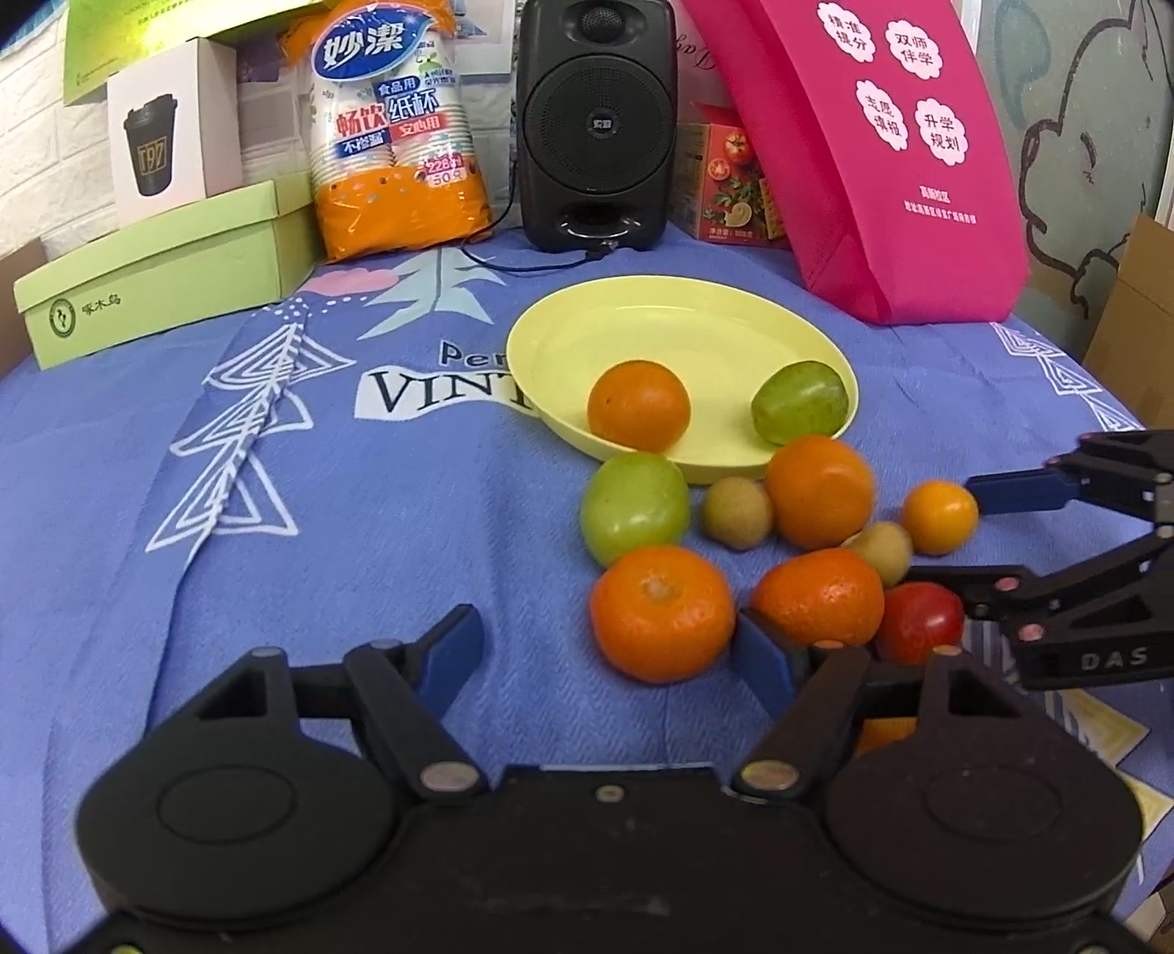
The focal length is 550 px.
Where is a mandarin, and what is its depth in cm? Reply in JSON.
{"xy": [661, 613], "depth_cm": 13.9}
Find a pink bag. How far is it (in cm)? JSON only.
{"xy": [896, 162], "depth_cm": 35.0}
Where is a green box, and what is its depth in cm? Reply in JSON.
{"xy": [162, 279], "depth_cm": 28.5}
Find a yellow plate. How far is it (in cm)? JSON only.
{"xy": [661, 323], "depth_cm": 32.8}
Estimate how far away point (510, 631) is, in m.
0.161
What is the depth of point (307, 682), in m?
0.082
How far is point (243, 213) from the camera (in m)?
0.283
